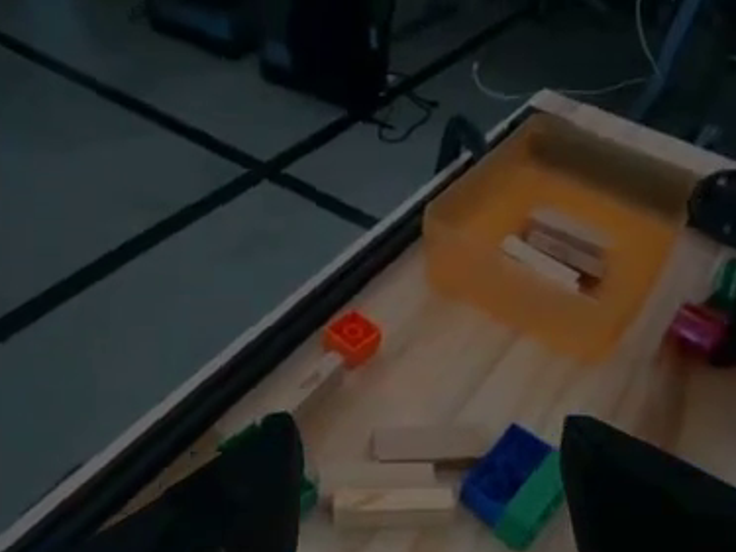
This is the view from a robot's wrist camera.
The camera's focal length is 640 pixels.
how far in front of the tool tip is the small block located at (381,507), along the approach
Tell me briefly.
That'd be 22.8 centimeters.

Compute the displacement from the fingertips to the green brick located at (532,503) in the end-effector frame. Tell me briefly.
7.9 centimeters right, 16.7 centimeters down and 22.9 centimeters forward.

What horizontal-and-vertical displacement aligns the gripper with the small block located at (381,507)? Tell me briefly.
I'd say 1.2 centimeters left and 17.0 centimeters down.

